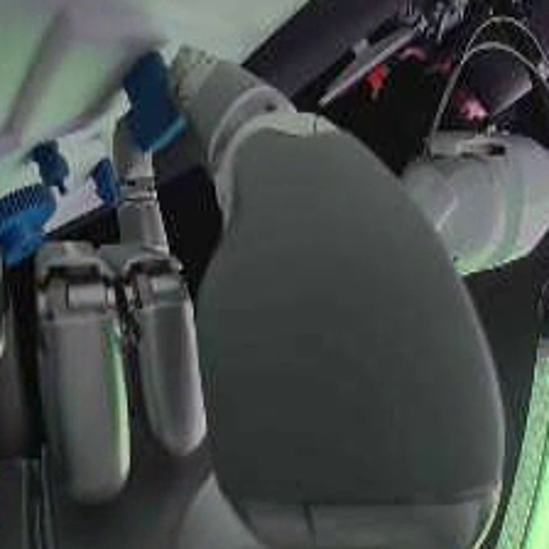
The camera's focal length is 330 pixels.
1. Which one is more in the foreground, the surface at x=28, y=3 or the gear located at x=8, y=209? Tell me briefly.
Looks like the surface at x=28, y=3.
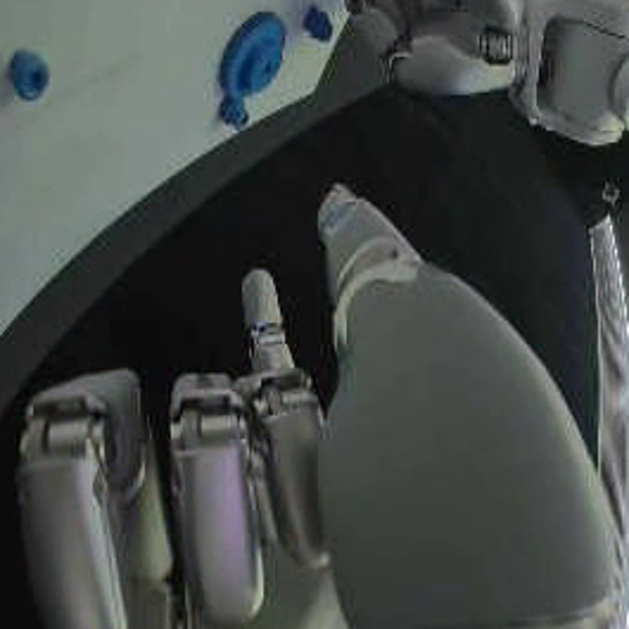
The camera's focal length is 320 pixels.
2. Which one is more in the foreground, the surface at x=521, y=259 or the gear located at x=250, y=53? Tell me briefly.
Looks like the gear located at x=250, y=53.
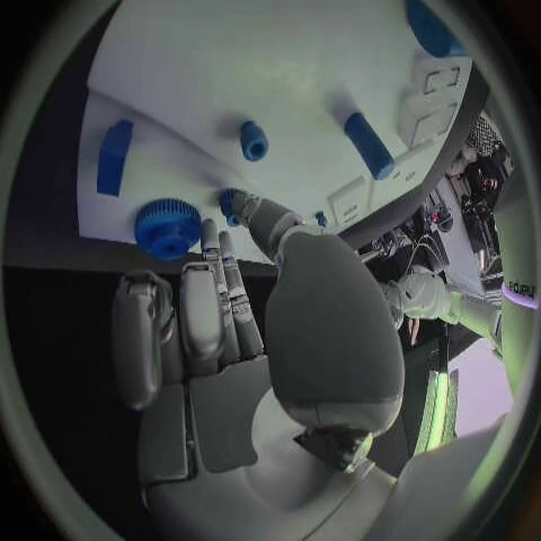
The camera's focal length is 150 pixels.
3. Which one is more in the foreground, the surface at x=242, y=121 or the surface at x=229, y=162? Tell me briefly.
Looks like the surface at x=242, y=121.
